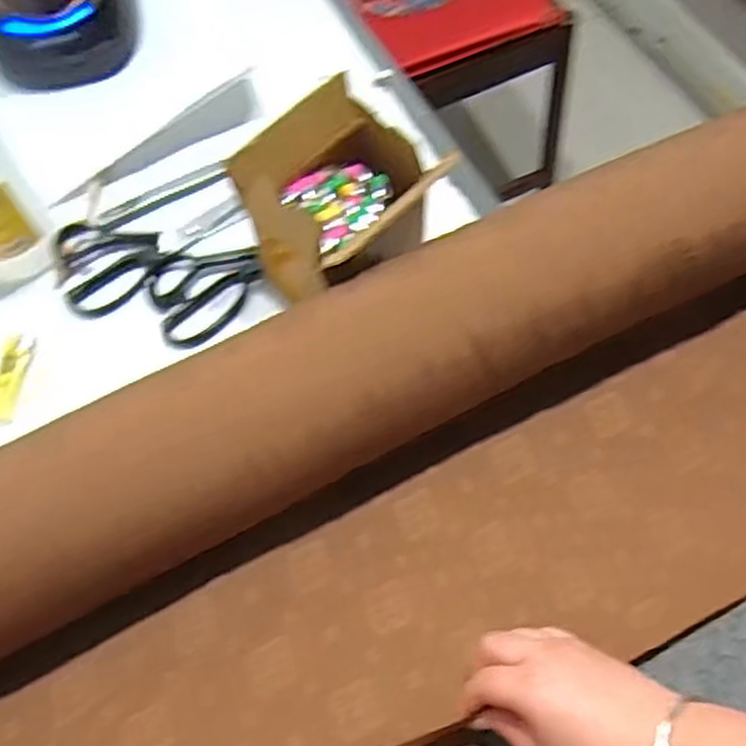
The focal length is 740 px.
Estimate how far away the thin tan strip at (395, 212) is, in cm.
56.3
